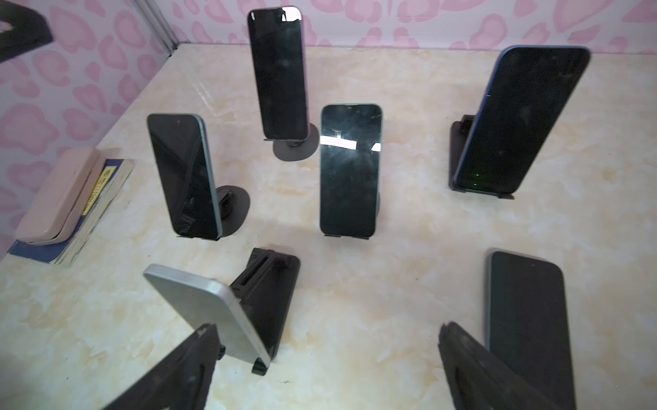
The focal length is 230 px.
Suppose a toy car drives from the black stand at (459, 130) straight to the photo's left side. Does it have to cross the middle of the photo? -> yes
If you cut the photo in half but wanted to keep the part of the black stand at (459, 130), which half would you throw away, left or right? -> left
